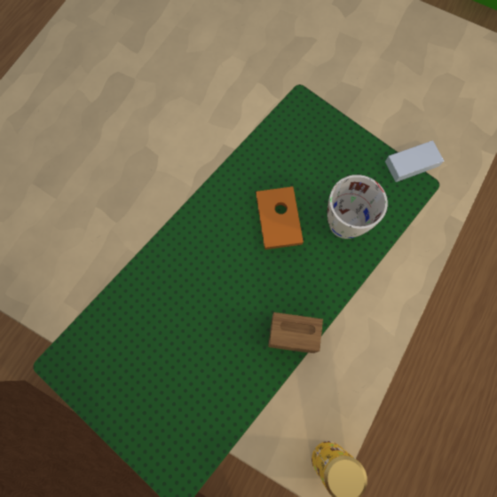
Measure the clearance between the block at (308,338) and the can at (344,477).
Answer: Roughly 131 millimeters.
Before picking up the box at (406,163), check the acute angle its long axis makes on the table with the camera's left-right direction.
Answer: Roughly 21°.
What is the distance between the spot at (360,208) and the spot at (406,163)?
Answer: Roughly 119 millimeters.
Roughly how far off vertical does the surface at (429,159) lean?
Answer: Roughly 89°.
